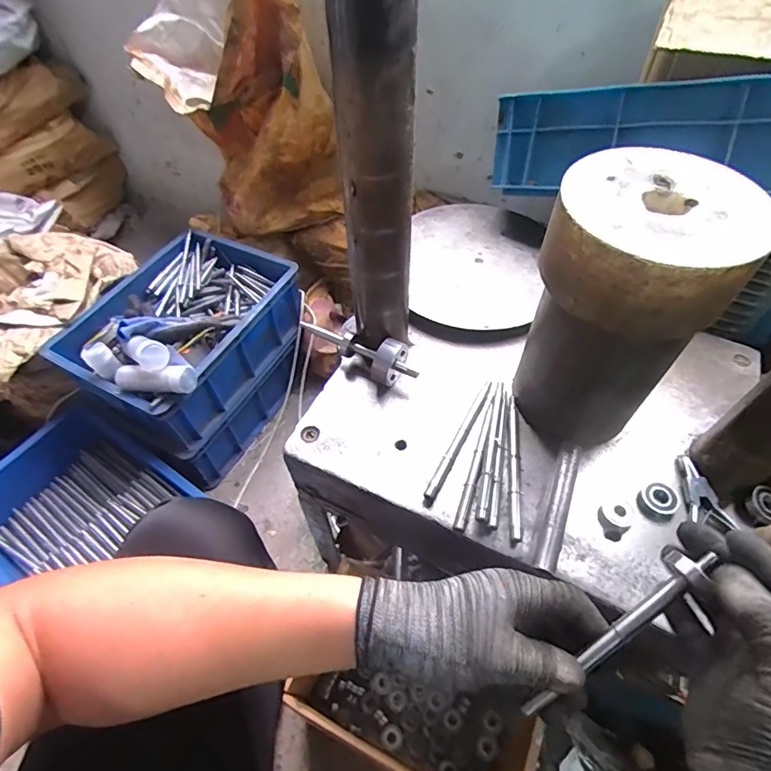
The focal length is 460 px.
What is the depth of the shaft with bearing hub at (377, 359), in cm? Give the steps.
Edges: (308, 331), (418, 371)
Actual size ≈ 14.1 cm
Size in the image = √((418 − 308)² + (371 − 331)²) = 117 px
Distance = focal length × actual size / size in the image = 460 × 14.1 / 117 = 55.4 cm
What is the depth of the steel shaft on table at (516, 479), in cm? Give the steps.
Edges: (513, 397), (515, 544)
Actual size ≈ 15.3 cm
Size in the image = √((515 − 513)² + (544 − 397)²) = 147 px
Distance = focal length × actual size / size in the image = 460 × 15.3 / 147 = 47.9 cm
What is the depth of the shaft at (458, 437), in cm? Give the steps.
Edges: (490, 382), (424, 506)
Actual size ≈ 15.3 cm
Size in the image = √((490 − 424)² + (506 − 382)²) = 140 px
Distance = focal length × actual size / size in the image = 460 × 15.3 / 140 = 50.3 cm
